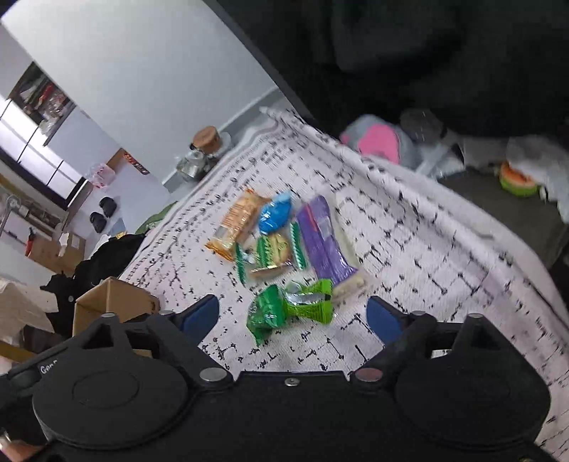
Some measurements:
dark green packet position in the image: [267, 313]
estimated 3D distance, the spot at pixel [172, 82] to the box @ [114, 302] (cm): 114
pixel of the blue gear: not in this picture
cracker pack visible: yes
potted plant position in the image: not in view
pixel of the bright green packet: [315, 306]
